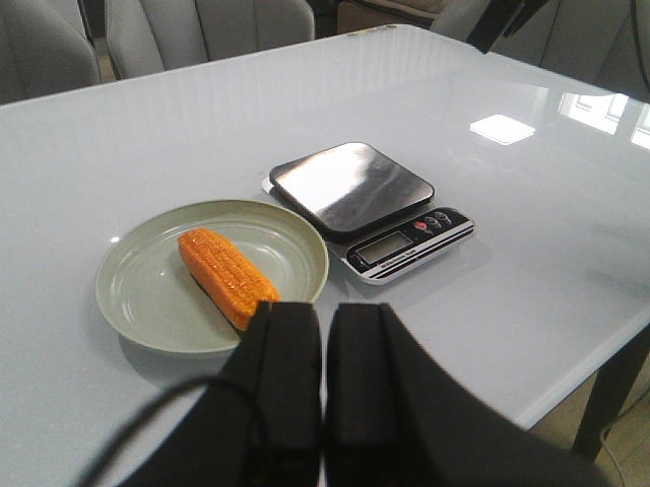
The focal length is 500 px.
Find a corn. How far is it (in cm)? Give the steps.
Location: (236, 284)
Edges: (204, 289), (243, 255)
Size in the image = √((243 − 204)² + (289 − 255)²) = 52 px
Physical size ≈ 4.2 cm
Distance = focal length × physical size ÷ size in the image = 500 × 4.2 ÷ 52 = 40.4 cm
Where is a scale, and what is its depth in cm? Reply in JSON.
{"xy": [373, 212], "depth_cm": 48.3}
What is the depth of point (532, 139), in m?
0.692
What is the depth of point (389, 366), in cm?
8.9
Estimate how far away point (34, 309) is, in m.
0.427
